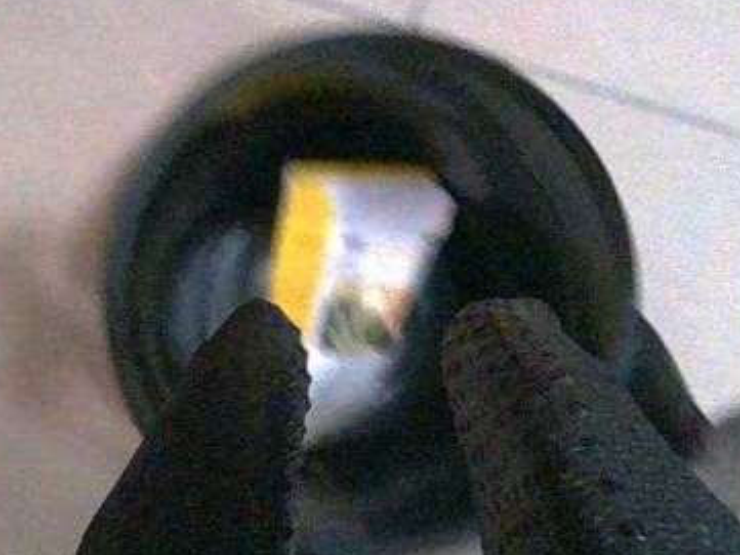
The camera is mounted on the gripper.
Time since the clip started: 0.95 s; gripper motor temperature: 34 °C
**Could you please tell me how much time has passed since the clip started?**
0.95 s

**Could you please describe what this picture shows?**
Two dark, textured gripper fingers reach over a round black container on a pale tiled floor, with a blurry yellow-and-white item between them and the container.

**What's the distance from my viewpoint to the black rubbish bin near (566, 220)? Don't use digits.**
four hundred twenty-six millimetres

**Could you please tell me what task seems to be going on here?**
The gripper seems to be dropping an item into a round container or picking it out of one.

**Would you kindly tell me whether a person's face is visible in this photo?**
No, there is no person's face visible in this photo.

**Is the spot at (48, 427) nearer to the camera than the spot at (673, 539), or the other way round?**
the spot at (673, 539)

